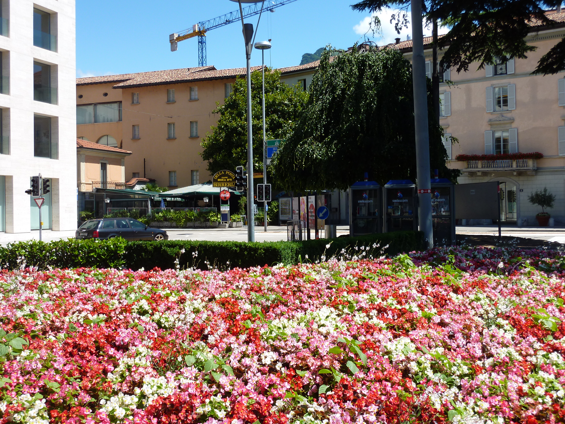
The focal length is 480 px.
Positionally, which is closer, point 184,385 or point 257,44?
point 184,385

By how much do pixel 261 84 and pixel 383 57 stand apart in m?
24.9

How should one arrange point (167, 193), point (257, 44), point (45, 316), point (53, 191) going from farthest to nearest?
1. point (167, 193)
2. point (53, 191)
3. point (257, 44)
4. point (45, 316)

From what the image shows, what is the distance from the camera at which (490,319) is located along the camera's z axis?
399 centimetres

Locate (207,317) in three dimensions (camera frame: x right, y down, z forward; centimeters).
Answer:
(-62, 87, 401)

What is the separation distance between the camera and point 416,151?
12.1 metres

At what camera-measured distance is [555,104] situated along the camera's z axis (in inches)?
1438

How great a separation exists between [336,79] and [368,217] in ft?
20.3

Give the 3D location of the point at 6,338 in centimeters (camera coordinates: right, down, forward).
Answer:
(-197, 90, 346)

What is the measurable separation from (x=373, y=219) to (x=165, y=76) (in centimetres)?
4537

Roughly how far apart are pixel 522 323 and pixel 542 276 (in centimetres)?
265

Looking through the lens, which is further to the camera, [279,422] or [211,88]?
[211,88]

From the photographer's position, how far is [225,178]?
29234mm

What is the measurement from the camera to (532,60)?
37625mm

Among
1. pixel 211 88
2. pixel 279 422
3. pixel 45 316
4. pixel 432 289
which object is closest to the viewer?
pixel 279 422

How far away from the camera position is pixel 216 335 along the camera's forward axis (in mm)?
3490

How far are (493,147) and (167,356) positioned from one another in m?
39.9

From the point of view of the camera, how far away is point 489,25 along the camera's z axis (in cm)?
1555

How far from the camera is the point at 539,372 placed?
2828 mm

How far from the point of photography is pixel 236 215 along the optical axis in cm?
3897

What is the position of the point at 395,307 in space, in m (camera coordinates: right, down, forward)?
(1.01, 0.85, 4.35)

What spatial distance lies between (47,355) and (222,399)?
4.31 ft

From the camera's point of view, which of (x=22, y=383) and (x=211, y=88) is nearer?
(x=22, y=383)
